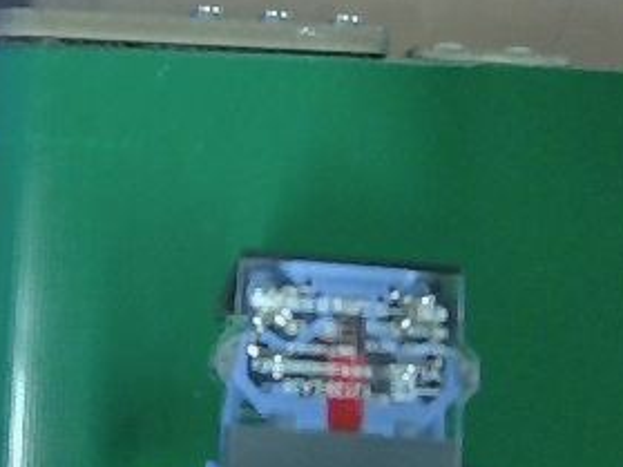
**Question:** Pixel (253, 280) vs pixel (79, 231): is the first one farther from the camera?
[A] Yes
[B] No
**Answer:** B

**Question:** Tell me how far into the scene pixel (7, 313) sits, measured from the camera.
[A] 12.4 centimetres
[B] 29.5 centimetres
[C] 45.6 centimetres
[D] 19.1 centimetres
**Answer:** D

**Question:** Distance between pixel (253, 280) and pixel (208, 387) please
[A] 12.7 centimetres
[B] 6.2 centimetres
[C] 26.0 centimetres
**Answer:** B

